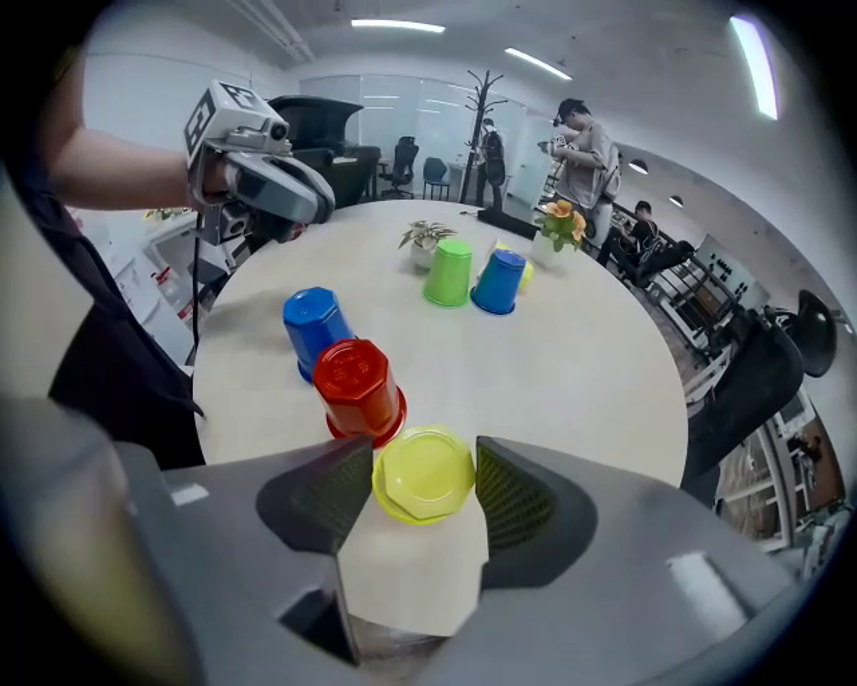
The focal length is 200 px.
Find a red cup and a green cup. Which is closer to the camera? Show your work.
Red cup: pixel (352, 377), depth ≈ 11.7 cm
Green cup: pixel (447, 287), depth ≈ 26.5 cm
Comparison: 11.7 < 26.5
Closer: red cup
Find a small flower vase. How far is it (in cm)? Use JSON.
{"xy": [542, 253], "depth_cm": 39.7}
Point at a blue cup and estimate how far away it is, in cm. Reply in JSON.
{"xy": [314, 320], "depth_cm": 14.3}
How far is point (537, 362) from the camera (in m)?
0.24
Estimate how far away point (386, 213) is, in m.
0.54
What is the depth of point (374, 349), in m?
0.13
